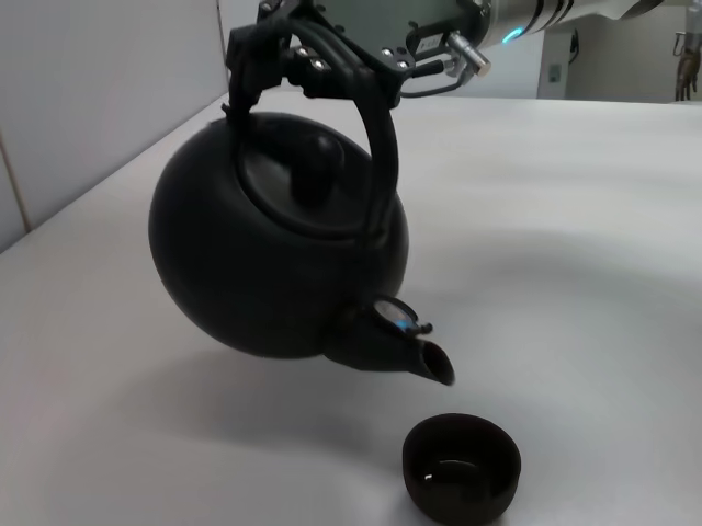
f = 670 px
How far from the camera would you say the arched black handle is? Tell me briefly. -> Looks like 0.267 m.
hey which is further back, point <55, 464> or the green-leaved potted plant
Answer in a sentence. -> I'd need a view that shows the green-leaved potted plant, and this one doesn't.
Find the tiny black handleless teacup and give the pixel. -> <460, 466>
